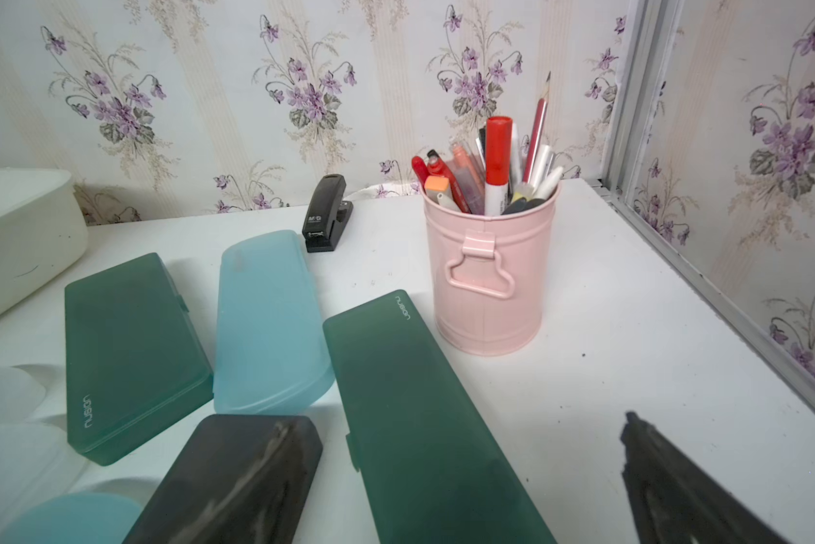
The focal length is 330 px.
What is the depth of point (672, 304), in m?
0.281
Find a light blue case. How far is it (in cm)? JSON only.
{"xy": [275, 375], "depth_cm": 22.1}
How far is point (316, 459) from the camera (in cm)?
18.4
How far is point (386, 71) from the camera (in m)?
0.423
